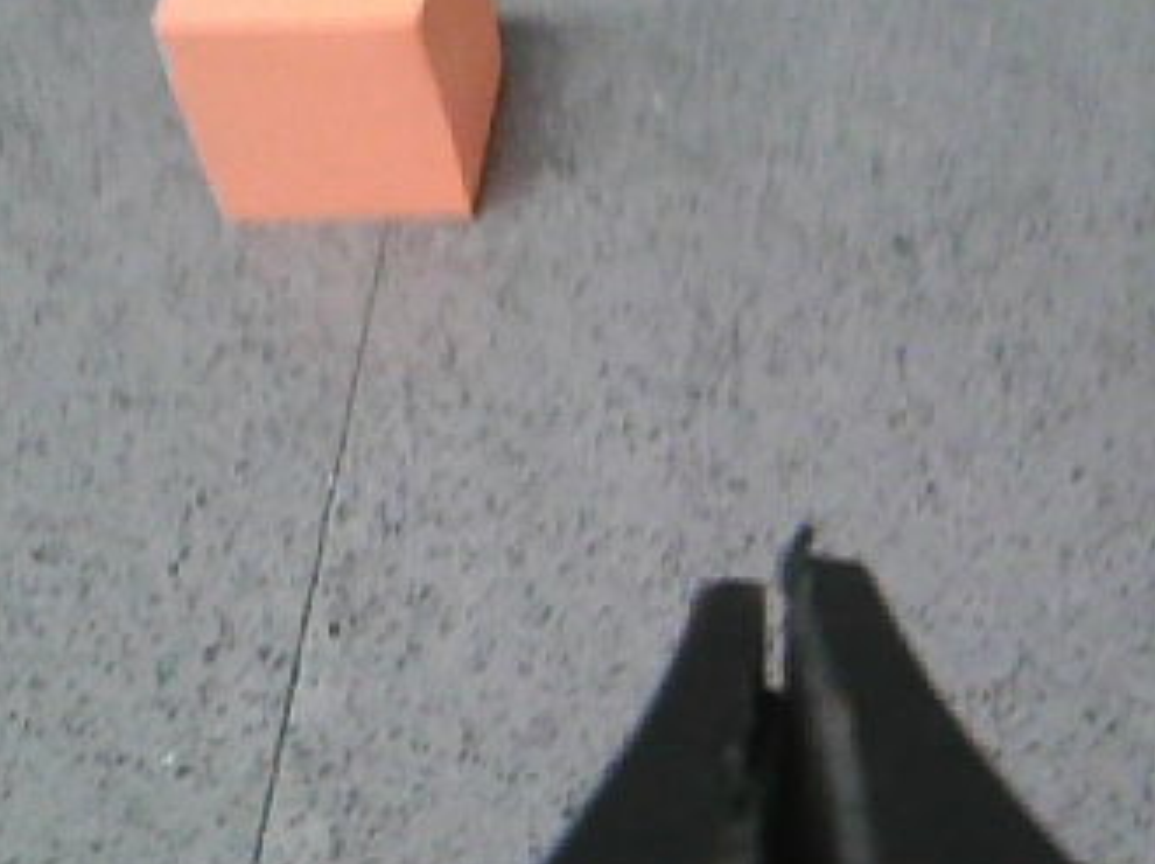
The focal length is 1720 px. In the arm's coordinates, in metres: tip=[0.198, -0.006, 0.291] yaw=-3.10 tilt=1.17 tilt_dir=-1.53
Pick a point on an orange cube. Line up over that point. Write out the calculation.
Orange cube: pixel (327, 33)
Where the gripper would land: below the image
Error right in the image ≈ -0.100 m
Error up in the image ≈ 0.239 m
Image right, in the arm's axes = (cos(yaw), sin(yaw)) = (cos(-3.10), sin(-3.10)) = (-0.999, -0.042)
Image up, in the arm's axes = (-sin(yaw), cos(yaw)) = (0.042, -0.999)
Move = error right * image right + error up * image up = -0.100 * (-0.999, -0.042) + 0.239 * (0.042, -0.999) = (0.110, -0.235) m
New position = tip + move = (0.198, -0.006) + (0.110, -0.235) = (0.308, -0.241) m
Distance to move = sqrt(0.110^2 + (-0.235)^2) = 0.259 m
Lined up before moving (within 0.02 m)? 0.259 >= 0.02, so no
